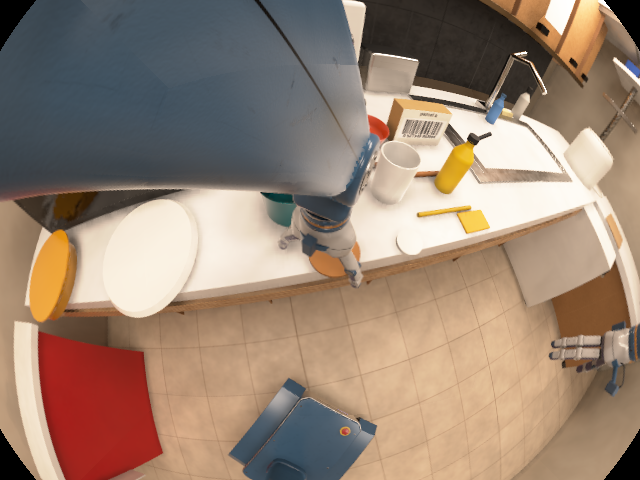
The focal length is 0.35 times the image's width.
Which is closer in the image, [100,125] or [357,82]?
[100,125]

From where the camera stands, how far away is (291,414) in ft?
2.49

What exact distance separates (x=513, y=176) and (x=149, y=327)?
208.1 centimetres

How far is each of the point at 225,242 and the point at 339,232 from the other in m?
0.27

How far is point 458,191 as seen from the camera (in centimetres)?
53.0

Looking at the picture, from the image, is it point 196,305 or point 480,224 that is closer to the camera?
point 196,305

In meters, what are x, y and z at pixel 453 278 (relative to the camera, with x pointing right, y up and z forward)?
(0.935, -0.270, 1.362)

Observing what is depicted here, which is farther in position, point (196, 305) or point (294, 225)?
point (196, 305)

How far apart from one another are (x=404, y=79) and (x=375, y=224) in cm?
71.8

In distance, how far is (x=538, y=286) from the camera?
1.12 meters

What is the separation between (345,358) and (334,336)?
0.14 meters

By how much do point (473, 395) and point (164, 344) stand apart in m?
2.03

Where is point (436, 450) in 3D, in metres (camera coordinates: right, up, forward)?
(0.726, -1.313, 0.813)

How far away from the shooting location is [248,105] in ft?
0.09

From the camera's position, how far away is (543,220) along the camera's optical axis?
1.858 ft

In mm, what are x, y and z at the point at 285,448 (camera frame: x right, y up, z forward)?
(-151, -915, 672)

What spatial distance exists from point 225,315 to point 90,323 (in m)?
1.07

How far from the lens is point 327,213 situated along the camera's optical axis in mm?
218

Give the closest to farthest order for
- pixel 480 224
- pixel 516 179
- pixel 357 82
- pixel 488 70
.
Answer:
1. pixel 357 82
2. pixel 480 224
3. pixel 516 179
4. pixel 488 70

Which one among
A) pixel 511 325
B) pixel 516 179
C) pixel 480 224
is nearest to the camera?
pixel 480 224

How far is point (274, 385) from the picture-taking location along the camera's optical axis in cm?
103.2

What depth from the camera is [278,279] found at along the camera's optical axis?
1.341ft

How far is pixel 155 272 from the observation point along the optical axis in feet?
1.22
